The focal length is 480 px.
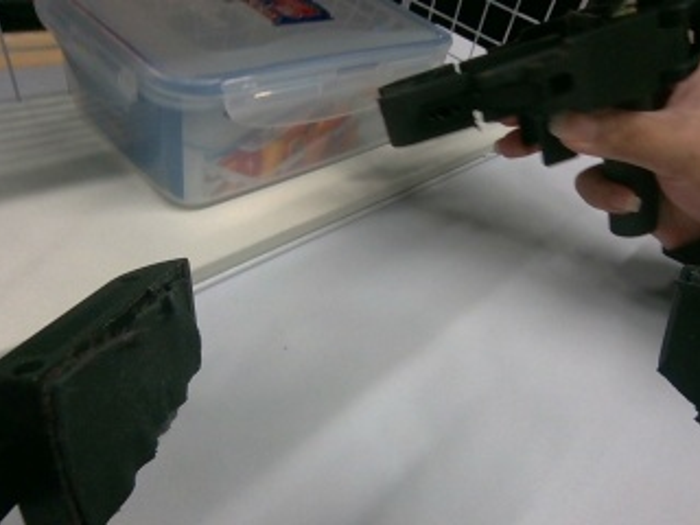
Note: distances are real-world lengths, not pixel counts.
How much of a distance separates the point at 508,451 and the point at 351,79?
7.41 inches

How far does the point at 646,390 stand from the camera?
0.222 m

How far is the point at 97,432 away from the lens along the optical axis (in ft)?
0.208

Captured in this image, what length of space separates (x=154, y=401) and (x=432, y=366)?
153 mm

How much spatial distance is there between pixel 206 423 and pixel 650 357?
0.220m

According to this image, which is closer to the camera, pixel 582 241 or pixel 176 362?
pixel 176 362

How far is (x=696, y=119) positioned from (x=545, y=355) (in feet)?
0.413

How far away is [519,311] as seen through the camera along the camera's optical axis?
0.247 meters

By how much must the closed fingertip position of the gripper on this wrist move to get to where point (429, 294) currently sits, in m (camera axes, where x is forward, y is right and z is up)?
(0.132, 0.024, -0.009)

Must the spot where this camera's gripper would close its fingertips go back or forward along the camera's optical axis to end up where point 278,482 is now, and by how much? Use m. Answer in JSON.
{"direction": "forward", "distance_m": 0.053}

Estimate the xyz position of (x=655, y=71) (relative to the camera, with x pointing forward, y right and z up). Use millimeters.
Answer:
(176, 119, 75)

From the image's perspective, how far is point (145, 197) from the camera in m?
0.236

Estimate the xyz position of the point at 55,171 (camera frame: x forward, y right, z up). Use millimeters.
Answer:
(237, -140, 43)

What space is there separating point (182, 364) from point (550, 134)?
0.198 meters

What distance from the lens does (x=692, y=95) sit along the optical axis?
0.642 ft

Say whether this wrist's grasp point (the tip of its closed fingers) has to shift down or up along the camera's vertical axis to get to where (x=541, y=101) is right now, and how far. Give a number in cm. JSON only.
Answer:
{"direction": "up", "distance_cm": 7.1}

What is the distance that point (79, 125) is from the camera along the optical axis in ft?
0.877

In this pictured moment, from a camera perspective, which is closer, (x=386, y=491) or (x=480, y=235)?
(x=386, y=491)

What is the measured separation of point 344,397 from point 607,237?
228 mm

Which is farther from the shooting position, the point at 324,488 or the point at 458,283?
the point at 458,283

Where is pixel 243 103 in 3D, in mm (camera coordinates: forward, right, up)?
(206, -45, 67)

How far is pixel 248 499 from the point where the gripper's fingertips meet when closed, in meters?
0.100

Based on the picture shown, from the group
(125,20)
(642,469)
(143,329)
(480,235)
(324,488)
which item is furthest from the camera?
(480,235)

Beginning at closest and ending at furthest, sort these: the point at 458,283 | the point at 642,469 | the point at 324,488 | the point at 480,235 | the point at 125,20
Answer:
1. the point at 324,488
2. the point at 642,469
3. the point at 125,20
4. the point at 458,283
5. the point at 480,235

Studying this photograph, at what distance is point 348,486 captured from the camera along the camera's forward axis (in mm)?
168

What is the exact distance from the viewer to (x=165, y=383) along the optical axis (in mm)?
79

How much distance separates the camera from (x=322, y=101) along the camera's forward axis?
237mm
